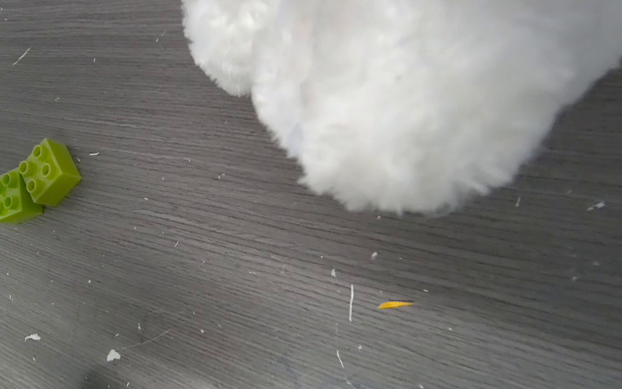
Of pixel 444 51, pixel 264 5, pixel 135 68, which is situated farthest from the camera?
pixel 135 68

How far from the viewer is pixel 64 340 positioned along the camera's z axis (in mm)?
231

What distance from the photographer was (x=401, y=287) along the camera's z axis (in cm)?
19.5

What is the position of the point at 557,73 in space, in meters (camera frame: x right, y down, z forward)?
(0.039, -0.018, 0.075)

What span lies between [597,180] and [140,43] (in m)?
0.26

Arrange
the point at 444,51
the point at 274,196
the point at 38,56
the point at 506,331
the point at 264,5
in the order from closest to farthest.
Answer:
the point at 444,51, the point at 264,5, the point at 506,331, the point at 274,196, the point at 38,56

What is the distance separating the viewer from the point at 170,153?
0.765 feet

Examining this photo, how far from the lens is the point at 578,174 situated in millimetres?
189

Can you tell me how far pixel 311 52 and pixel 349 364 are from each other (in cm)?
15.8

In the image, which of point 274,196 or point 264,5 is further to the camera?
point 274,196

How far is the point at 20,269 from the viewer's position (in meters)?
0.25

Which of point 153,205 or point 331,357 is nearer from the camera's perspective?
point 331,357

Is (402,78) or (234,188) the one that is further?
(234,188)

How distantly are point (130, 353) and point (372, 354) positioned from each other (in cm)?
14.7

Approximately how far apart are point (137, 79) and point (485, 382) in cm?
25.3

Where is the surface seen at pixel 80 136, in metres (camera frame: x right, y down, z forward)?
(-0.170, -0.041, 0.252)

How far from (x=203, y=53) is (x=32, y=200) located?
7.00 inches

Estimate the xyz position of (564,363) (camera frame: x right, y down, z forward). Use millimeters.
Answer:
(99, 64, 180)

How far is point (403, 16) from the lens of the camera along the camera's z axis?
0.222ft

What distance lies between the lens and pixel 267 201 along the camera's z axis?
21.5 cm

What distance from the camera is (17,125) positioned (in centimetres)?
26.9

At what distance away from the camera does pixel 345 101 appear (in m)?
0.07
